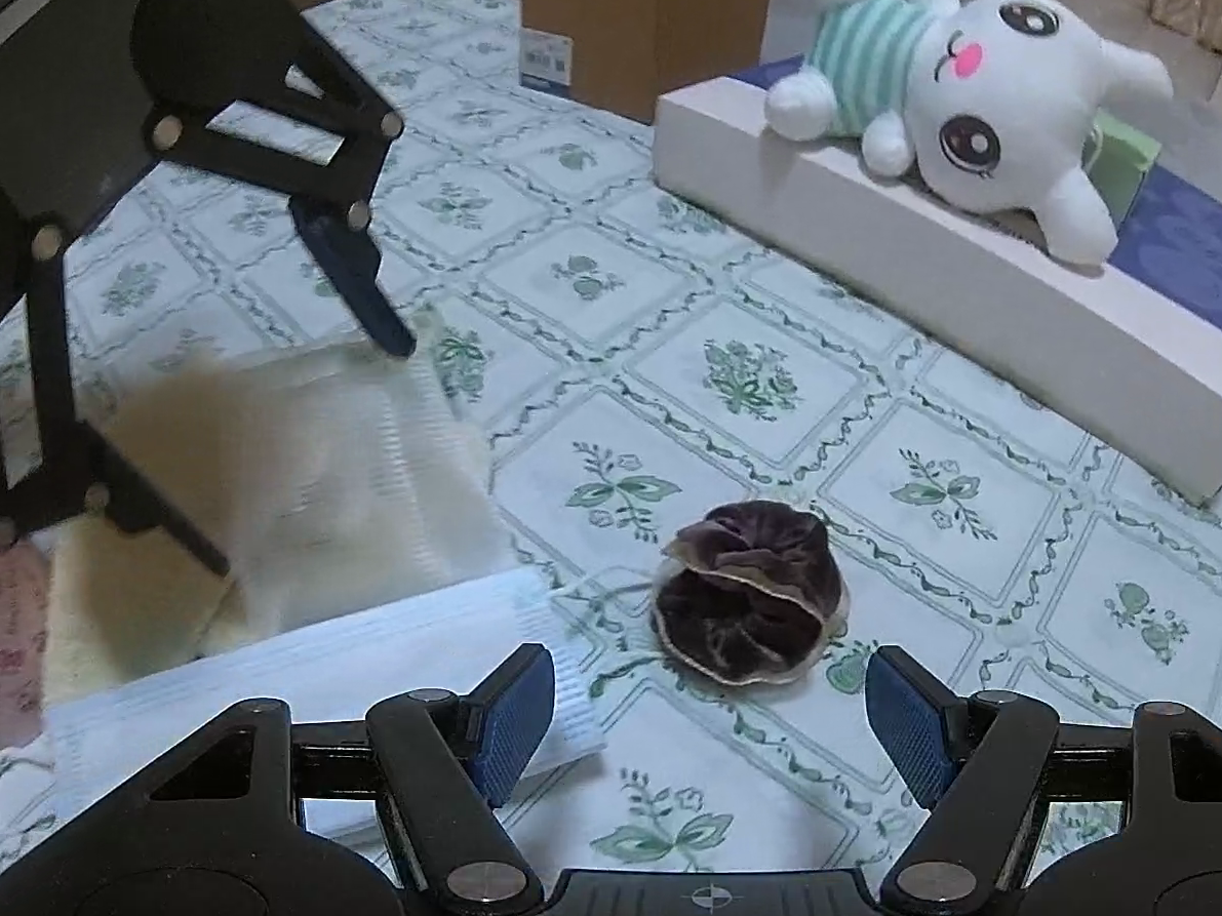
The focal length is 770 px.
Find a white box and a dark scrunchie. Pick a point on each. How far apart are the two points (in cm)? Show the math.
White box: pixel (970, 261), depth ≈ 33.2 cm
Dark scrunchie: pixel (754, 594), depth ≈ 23.1 cm
Gap in the image plane ≈ 17.2 cm
Depth gap = 33.2 − 23.1 = 10.1 cm
Total distance = √(gap in the image plane² + depth gap²) = √(17.2² + 10.1²) = 19.9 cm
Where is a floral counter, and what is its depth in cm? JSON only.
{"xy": [918, 486], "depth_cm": 30.2}
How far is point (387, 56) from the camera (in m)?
0.53
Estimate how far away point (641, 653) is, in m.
0.25
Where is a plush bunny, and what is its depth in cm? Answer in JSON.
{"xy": [980, 96], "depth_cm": 29.8}
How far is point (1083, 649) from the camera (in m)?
0.26
